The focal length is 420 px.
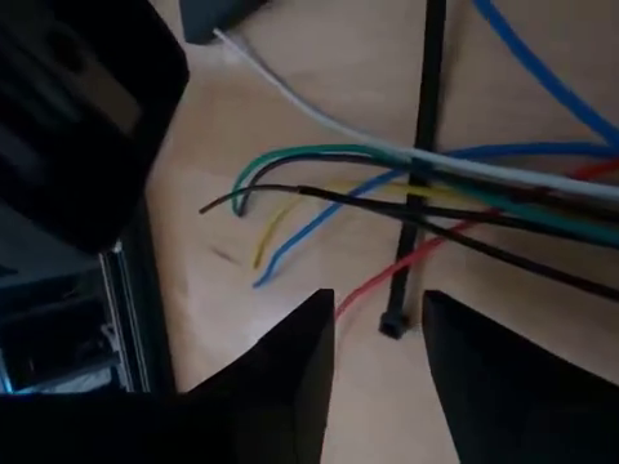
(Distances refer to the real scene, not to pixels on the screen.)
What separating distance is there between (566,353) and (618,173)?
0.142 feet

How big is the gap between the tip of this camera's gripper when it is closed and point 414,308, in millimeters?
25

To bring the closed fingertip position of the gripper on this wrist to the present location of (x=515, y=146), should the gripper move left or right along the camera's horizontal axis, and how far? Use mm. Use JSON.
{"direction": "right", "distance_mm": 28}

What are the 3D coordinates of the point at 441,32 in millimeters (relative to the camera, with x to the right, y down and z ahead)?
(33, -50, 101)

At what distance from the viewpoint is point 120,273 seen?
349 mm

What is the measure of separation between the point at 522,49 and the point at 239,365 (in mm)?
84

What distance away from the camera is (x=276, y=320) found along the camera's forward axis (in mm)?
199

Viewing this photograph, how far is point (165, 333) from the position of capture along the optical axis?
0.336 m

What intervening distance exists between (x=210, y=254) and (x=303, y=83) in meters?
0.126

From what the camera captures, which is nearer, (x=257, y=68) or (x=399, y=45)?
(x=399, y=45)

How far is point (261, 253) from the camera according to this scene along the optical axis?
0.647ft

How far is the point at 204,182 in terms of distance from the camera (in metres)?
0.228

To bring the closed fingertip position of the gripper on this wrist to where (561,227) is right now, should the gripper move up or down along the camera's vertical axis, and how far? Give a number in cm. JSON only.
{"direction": "up", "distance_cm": 2.1}

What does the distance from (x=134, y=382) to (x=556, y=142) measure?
0.367 metres

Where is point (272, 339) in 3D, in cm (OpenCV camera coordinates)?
(-0.6, 1.9, 7.6)

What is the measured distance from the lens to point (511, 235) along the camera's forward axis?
9.9 centimetres

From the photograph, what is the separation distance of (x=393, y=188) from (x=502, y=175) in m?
0.036

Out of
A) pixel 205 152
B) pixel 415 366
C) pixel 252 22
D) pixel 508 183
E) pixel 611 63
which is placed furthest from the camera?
pixel 205 152

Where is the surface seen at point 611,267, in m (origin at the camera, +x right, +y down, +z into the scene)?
(0.063, 0.007, 0.082)

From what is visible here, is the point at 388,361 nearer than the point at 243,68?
Yes

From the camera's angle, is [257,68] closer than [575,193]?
No

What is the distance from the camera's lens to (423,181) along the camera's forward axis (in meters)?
0.115

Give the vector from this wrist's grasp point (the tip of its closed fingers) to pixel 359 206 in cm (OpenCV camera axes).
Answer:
(-0.4, -2.8, 2.5)

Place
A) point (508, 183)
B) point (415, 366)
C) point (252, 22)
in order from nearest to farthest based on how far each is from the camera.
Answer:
1. point (508, 183)
2. point (415, 366)
3. point (252, 22)

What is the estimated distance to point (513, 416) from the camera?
0.060m

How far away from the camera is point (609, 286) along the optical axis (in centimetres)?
8.3
